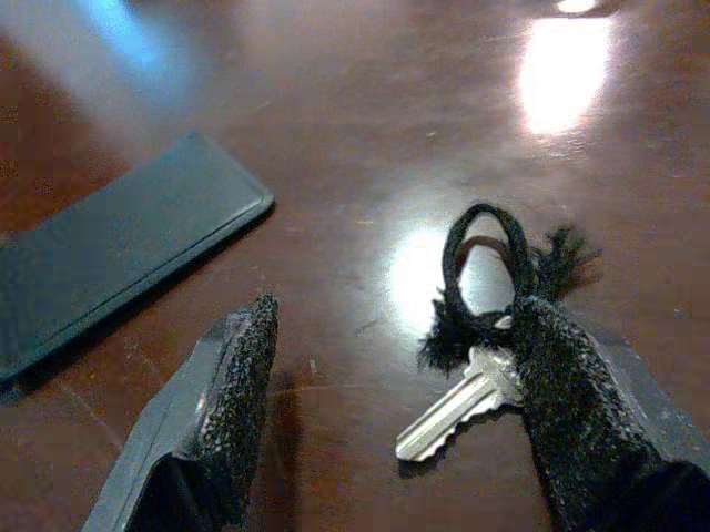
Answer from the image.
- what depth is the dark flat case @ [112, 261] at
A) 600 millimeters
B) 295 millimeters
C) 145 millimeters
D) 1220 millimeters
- C) 145 millimeters
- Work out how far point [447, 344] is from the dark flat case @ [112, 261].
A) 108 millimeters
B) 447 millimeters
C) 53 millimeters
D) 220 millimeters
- A) 108 millimeters
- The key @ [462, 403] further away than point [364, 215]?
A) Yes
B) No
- B) No
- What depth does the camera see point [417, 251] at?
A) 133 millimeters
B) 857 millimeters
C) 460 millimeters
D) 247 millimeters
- A) 133 millimeters
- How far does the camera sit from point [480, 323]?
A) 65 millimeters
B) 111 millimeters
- B) 111 millimeters
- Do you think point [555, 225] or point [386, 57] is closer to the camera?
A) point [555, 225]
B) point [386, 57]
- A) point [555, 225]
